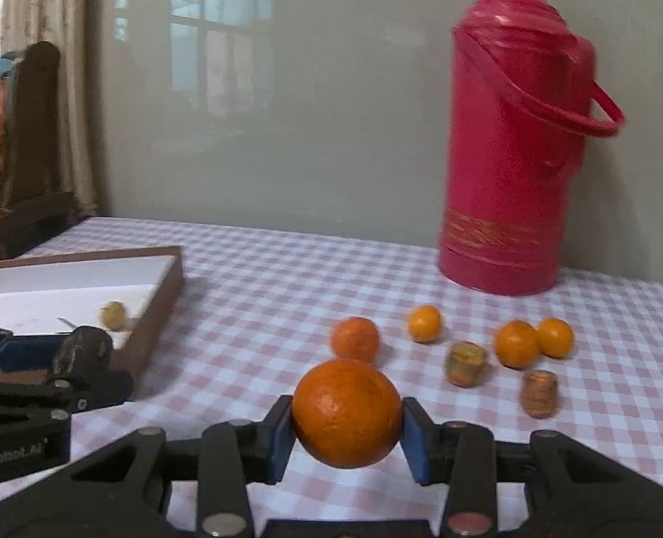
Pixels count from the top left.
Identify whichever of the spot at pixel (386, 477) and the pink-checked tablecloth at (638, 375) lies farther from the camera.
pink-checked tablecloth at (638, 375)
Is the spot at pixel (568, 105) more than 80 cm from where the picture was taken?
No.
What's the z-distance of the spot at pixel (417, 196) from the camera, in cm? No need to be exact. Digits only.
58
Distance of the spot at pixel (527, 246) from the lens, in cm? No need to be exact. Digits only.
41
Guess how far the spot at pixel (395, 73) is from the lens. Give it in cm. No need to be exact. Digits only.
53
